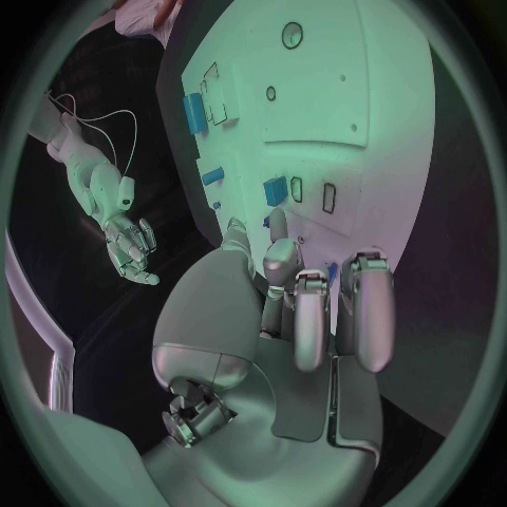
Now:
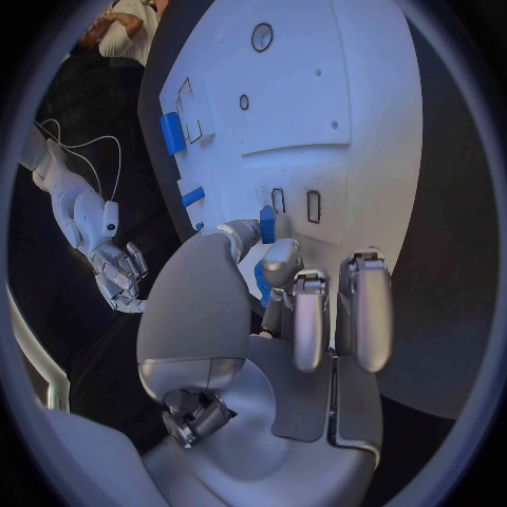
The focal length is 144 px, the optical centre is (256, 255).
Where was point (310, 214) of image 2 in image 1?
[324, 205]
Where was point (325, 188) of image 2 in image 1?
[341, 183]
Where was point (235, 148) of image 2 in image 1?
[258, 134]
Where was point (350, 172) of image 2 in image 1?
[364, 172]
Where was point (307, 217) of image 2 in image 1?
[322, 206]
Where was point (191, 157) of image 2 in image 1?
[212, 139]
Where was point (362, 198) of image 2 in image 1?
[373, 196]
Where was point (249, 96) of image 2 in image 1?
[277, 88]
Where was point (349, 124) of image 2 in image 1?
[366, 128]
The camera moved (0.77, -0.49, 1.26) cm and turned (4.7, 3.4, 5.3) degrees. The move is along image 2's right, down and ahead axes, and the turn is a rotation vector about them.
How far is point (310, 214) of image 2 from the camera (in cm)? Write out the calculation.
In image 1: (324, 205)
Lens distortion: too large to triangulate
Depth ~ 12.2 cm
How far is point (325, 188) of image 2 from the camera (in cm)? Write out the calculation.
In image 1: (341, 183)
Lens distortion: too large to triangulate
Depth ~ 10.2 cm
